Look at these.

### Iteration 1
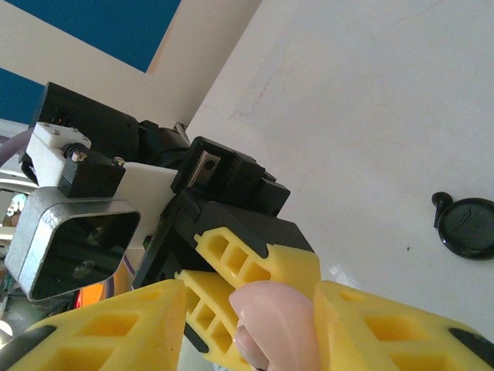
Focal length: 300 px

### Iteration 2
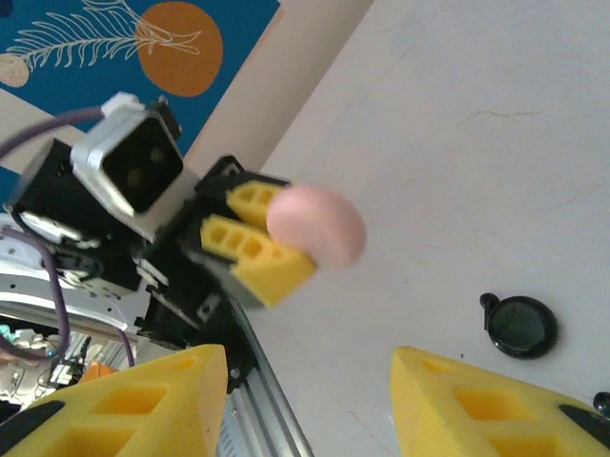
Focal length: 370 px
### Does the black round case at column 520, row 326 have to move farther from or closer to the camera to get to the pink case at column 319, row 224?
closer

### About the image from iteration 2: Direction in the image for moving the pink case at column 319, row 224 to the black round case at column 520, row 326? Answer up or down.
down

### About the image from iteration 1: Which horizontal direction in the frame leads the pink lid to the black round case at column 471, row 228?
right

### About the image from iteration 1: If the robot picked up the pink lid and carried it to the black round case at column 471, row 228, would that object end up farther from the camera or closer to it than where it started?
farther

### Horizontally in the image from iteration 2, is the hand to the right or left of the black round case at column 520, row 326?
left

